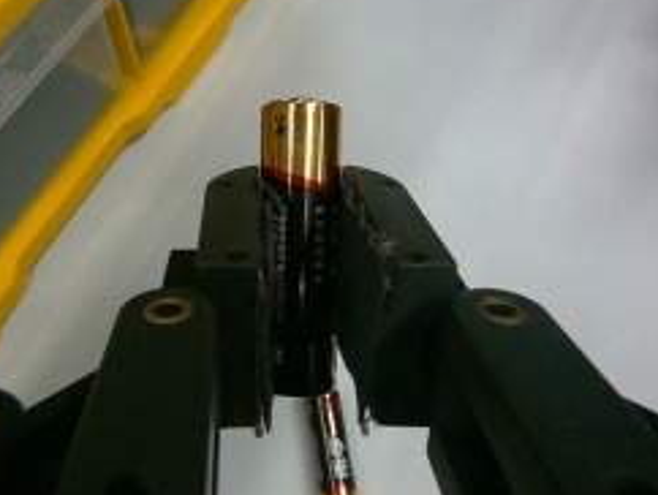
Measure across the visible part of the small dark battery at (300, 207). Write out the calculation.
Real size: about 4.6 cm
Edges: (300, 99), (300, 395)
Size in the image = 395 - 99 = 296 px
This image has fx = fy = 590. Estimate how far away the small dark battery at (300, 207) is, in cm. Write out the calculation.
Depth = focal length * real size / size in the image = 590 * 4.6 / 296 = 9.2 cm
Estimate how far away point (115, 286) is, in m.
0.26
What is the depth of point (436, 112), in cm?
29.5
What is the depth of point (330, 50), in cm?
31.2
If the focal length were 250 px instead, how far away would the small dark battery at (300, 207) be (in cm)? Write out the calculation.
Depth = focal length * real size / size in the image = 250 * 4.6 / 296 = 3.9 cm
